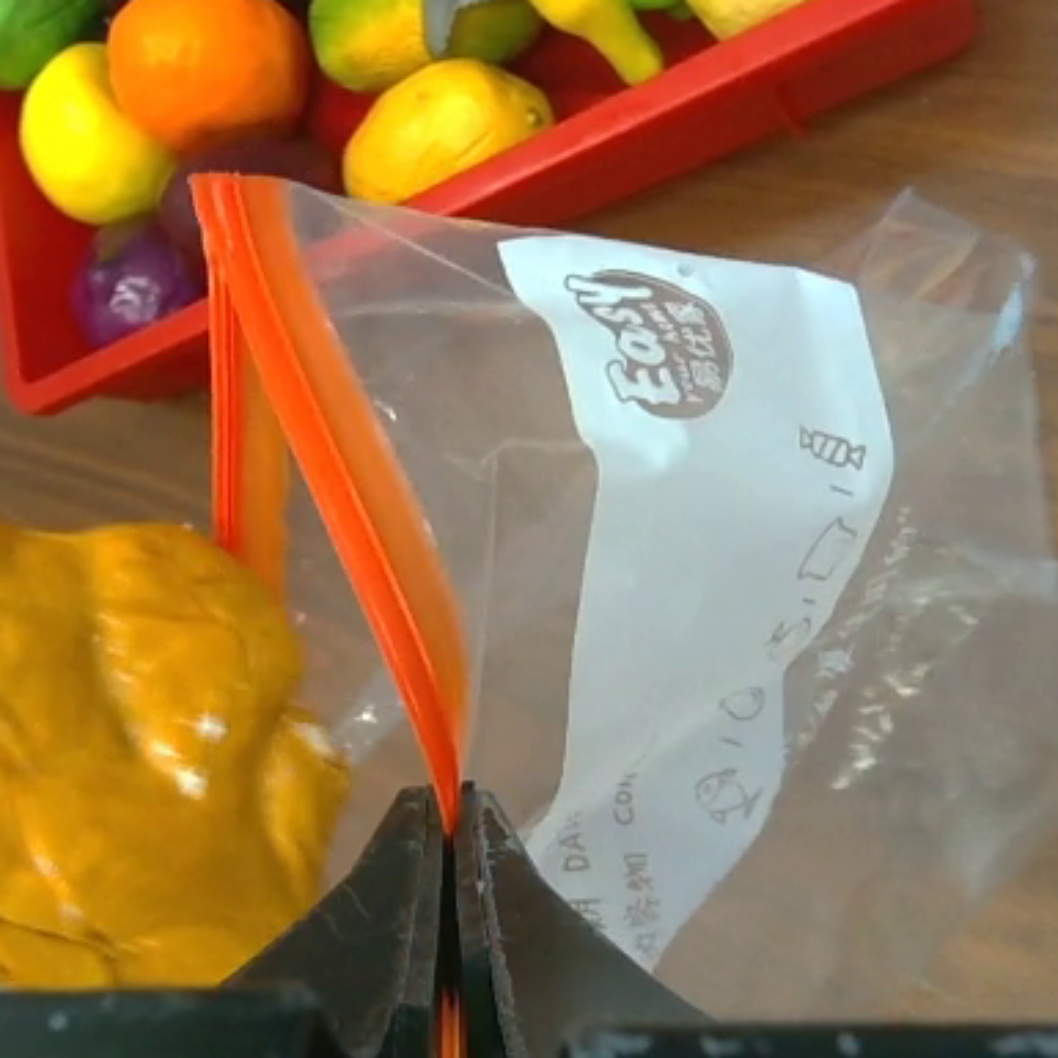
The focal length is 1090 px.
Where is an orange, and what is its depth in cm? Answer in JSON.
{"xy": [204, 67], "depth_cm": 44.6}
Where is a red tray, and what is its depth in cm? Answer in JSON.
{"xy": [619, 141], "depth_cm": 34.6}
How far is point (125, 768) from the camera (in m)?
0.15
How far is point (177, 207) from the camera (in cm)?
45.7
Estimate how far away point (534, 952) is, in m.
0.09
